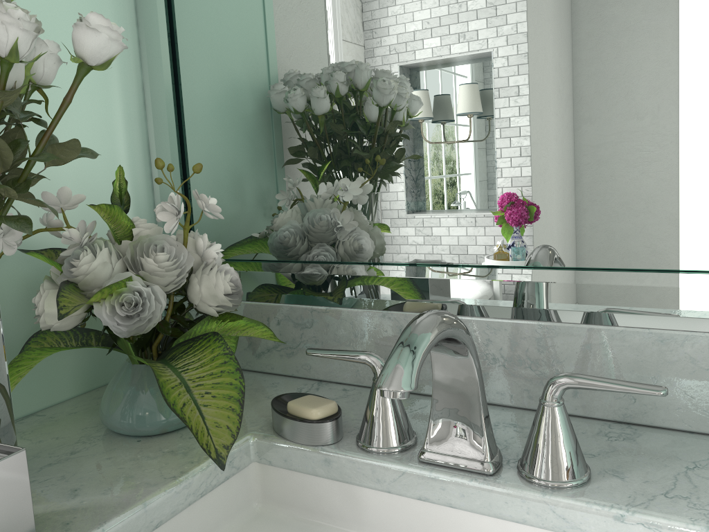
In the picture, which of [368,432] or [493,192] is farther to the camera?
[493,192]

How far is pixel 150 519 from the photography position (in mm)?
712

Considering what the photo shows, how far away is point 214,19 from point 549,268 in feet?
2.39

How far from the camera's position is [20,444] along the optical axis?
89cm

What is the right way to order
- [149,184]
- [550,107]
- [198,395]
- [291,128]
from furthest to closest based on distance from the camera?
[149,184] → [291,128] → [550,107] → [198,395]

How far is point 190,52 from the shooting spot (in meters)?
1.15

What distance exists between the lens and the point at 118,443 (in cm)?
87

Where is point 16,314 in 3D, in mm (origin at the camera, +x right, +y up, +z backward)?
(-541, -120, -983)

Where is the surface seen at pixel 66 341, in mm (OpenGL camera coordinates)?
(-440, -155, -936)

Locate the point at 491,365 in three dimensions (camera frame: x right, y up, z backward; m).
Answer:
(0.20, -0.19, -0.92)

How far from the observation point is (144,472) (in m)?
0.78

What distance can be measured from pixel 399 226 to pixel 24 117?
541 millimetres

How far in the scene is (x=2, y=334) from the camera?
75 cm

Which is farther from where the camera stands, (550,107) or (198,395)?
(550,107)

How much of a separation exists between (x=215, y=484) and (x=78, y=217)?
54cm

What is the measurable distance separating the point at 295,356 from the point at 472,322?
1.12ft

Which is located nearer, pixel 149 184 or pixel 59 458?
pixel 59 458

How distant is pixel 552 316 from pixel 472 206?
0.20 metres

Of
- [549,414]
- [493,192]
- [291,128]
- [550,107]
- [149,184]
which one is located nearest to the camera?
[549,414]

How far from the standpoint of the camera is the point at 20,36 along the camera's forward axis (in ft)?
2.09

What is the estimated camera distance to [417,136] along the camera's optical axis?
944 millimetres

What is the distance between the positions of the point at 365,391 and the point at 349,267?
21 cm

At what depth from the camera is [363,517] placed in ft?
2.61
